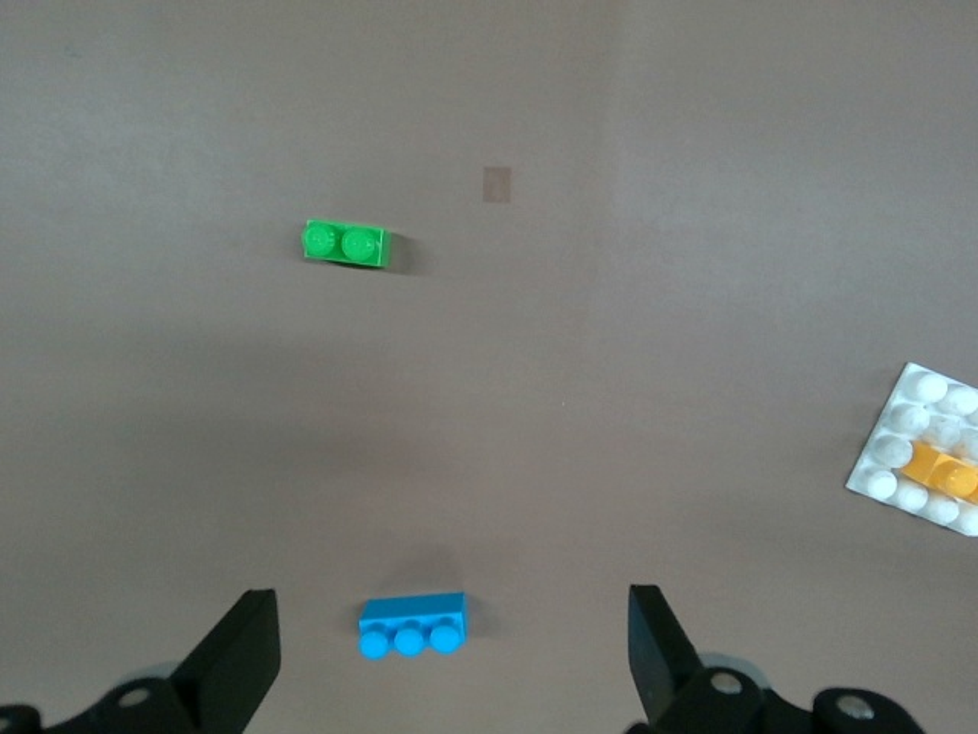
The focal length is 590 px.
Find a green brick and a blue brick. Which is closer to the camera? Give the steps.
Green brick: at (347, 243), depth ≈ 47.4 cm
Blue brick: at (408, 626), depth ≈ 53.3 cm
Compare the depths: 47.4 < 53.3
Answer: green brick
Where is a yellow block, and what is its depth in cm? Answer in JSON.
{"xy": [942, 473], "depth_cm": 52.4}
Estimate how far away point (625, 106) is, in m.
0.499
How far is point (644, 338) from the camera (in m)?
0.529
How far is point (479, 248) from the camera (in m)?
0.518
